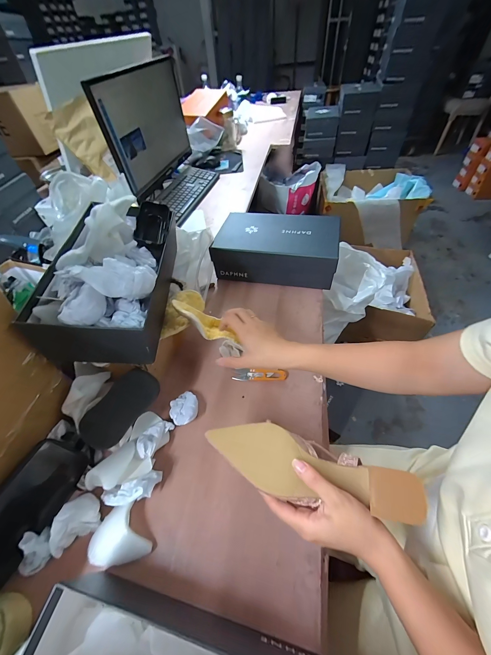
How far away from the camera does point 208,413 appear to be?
441mm

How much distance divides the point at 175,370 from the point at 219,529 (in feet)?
0.87

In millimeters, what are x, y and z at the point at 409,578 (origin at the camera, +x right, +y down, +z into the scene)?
(155, 237, 236)

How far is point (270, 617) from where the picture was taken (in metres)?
0.29

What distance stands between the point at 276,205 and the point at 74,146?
2.980ft

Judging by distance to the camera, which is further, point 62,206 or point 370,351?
point 62,206

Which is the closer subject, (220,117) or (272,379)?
(272,379)

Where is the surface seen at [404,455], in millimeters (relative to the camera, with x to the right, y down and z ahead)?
(281, 225, 442)

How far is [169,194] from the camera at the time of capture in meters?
0.94

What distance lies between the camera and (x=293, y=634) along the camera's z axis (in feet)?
0.91

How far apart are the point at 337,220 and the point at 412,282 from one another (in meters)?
0.67

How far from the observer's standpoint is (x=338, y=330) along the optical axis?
852mm

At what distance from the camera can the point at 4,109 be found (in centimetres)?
145.2

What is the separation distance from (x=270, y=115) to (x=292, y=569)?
2.17m

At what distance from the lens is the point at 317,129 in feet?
4.60

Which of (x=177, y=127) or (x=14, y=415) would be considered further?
(x=177, y=127)

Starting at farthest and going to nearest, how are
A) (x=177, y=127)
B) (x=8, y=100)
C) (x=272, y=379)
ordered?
(x=8, y=100), (x=177, y=127), (x=272, y=379)

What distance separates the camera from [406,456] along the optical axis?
17.33 inches

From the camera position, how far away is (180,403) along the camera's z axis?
1.440 ft

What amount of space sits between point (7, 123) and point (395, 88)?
2.23 metres

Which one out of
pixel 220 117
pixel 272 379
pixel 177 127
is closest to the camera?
pixel 272 379

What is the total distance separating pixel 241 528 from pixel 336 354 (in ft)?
0.91

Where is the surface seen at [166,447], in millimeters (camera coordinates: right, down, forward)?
(-128, 195, 407)
